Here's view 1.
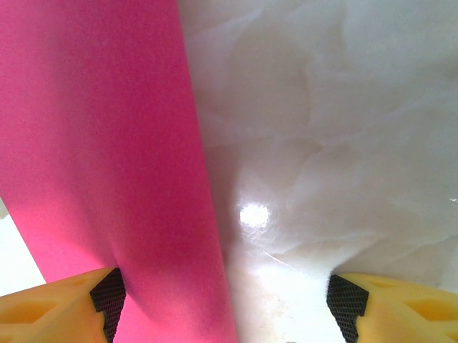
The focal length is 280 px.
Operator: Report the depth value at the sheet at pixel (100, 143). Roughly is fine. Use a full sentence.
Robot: The distance between the lens and the sheet at pixel (100, 143) is 82 millimeters.
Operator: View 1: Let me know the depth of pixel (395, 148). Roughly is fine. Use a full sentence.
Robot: Pixel (395, 148) has a depth from the camera of 68 millimeters.
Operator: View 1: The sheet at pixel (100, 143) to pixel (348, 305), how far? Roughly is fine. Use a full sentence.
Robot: The distance from the sheet at pixel (100, 143) to pixel (348, 305) is 89 millimeters.
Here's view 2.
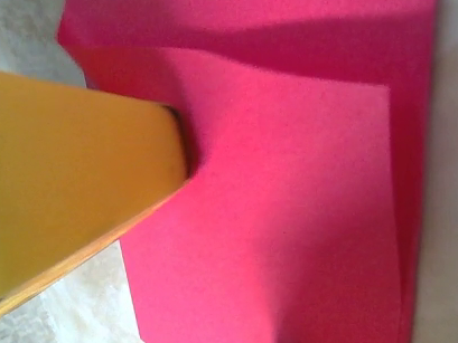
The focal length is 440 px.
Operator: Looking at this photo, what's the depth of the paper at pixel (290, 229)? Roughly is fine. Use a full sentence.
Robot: The paper at pixel (290, 229) is at a depth of 76 millimeters.
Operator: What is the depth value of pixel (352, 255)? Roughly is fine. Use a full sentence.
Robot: Relative to the camera, pixel (352, 255) sits at a depth of 67 millimeters.
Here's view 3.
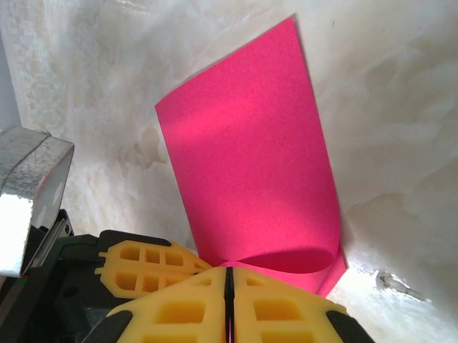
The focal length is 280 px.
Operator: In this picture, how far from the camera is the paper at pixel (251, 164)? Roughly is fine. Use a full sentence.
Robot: Measured from the camera, the paper at pixel (251, 164) is 129 millimeters away.
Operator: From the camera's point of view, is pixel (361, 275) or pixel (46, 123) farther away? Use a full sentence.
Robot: Checking pixel (46, 123) against pixel (361, 275), the farther from the camera turns out to be pixel (46, 123).
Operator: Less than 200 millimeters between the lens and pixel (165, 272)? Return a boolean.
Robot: True
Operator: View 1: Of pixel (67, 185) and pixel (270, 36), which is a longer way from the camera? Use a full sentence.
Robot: Ranking pixel (67, 185) and pixel (270, 36) by depth, the farther comes out as pixel (67, 185).
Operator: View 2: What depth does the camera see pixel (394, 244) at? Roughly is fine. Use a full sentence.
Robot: Along the camera's viewing axis, pixel (394, 244) is 61 millimeters out.
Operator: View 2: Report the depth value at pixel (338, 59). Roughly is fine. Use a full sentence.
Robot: Pixel (338, 59) lies at roughly 61 millimeters from the camera.
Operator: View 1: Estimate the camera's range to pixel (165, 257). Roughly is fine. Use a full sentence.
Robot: The z-distance from the camera to pixel (165, 257) is 91 millimeters.
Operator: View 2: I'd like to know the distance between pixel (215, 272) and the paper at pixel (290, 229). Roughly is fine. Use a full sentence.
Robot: The paper at pixel (290, 229) lies at a distance from pixel (215, 272) of about 29 millimeters.
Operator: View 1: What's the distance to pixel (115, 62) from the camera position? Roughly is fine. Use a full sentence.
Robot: Pixel (115, 62) is at a depth of 71 millimeters.
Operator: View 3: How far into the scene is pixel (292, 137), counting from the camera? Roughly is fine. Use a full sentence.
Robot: From where the picture was taken, pixel (292, 137) is about 110 millimeters away.
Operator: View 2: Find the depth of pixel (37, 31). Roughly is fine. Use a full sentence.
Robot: In camera coordinates, pixel (37, 31) has a depth of 139 millimeters.
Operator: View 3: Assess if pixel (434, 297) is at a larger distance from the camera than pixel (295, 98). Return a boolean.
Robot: False
